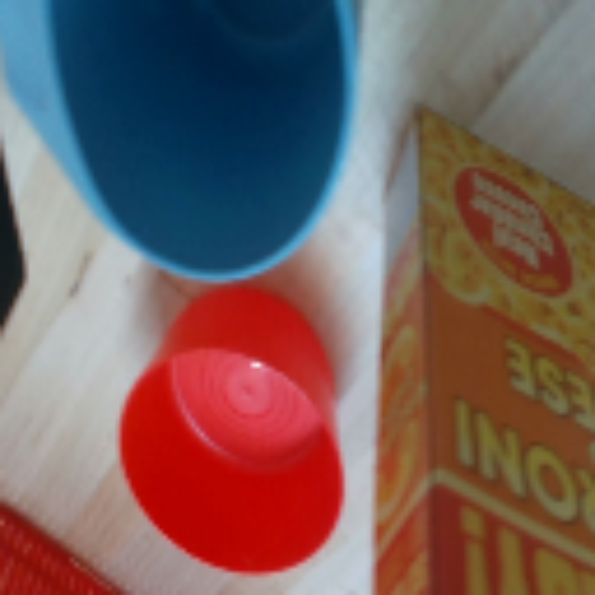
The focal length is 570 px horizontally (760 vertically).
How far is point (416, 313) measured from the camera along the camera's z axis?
17.1cm

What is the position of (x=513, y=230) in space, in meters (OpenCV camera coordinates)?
(0.076, -0.018, 0.205)

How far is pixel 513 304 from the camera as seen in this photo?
0.181m

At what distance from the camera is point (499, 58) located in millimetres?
221

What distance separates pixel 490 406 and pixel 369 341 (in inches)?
5.49

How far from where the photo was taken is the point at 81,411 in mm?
344

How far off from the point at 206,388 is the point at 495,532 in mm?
202

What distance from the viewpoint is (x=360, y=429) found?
0.319m

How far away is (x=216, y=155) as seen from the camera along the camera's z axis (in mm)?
187

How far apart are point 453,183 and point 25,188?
19.9cm

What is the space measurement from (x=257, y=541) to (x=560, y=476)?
191mm

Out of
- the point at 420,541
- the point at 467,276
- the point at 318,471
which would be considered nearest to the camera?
the point at 420,541

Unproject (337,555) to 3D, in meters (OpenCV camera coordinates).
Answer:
(0.024, 0.123, 0.365)

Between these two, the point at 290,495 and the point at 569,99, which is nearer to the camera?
the point at 569,99

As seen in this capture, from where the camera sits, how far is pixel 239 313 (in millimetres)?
269

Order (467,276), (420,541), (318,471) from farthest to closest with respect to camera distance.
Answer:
(318,471), (467,276), (420,541)

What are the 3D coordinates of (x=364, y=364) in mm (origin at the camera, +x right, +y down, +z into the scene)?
(35, 27, 300)

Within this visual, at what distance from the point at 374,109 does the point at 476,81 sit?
0.040 meters

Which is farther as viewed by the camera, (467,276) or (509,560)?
(467,276)

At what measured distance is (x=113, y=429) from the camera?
34.6 cm

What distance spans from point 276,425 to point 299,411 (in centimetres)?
1.6

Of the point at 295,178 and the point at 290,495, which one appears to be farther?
the point at 290,495

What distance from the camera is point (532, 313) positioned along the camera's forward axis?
0.599 feet
